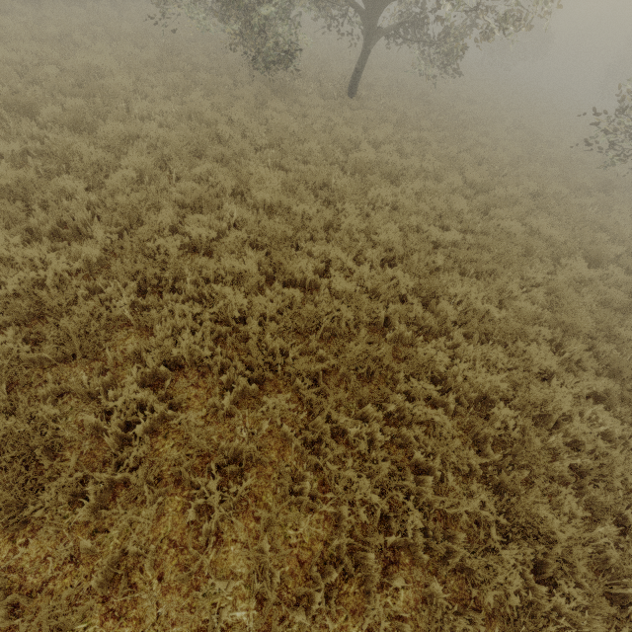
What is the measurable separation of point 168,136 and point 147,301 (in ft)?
17.8

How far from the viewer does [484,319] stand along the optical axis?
584 centimetres

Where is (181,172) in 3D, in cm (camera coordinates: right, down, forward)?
(-313, -333, 733)

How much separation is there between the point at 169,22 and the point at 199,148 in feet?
47.7

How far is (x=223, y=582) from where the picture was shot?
9.37 feet

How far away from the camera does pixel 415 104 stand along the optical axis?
16188mm

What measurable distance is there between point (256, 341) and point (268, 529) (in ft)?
7.38

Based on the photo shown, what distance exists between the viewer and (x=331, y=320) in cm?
550

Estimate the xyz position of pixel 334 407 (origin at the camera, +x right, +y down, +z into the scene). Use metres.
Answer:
(0.24, 1.19, 4.13)

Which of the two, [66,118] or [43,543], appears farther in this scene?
[66,118]

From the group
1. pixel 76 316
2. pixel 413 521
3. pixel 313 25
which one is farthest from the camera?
pixel 313 25

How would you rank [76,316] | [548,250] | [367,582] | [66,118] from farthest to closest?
[548,250] > [66,118] > [76,316] > [367,582]

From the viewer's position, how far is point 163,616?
2.79m

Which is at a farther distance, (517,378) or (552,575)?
(517,378)

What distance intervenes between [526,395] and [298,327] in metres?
3.61

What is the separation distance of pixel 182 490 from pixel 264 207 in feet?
19.5

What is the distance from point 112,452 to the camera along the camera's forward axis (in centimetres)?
352

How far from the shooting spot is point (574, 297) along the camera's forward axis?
6.92 metres

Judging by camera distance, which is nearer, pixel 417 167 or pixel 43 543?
pixel 43 543

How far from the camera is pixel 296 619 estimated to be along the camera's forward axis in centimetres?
253

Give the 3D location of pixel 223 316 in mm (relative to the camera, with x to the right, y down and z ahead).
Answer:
(-1434, 8, 4906)

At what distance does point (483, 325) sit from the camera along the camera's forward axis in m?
5.94
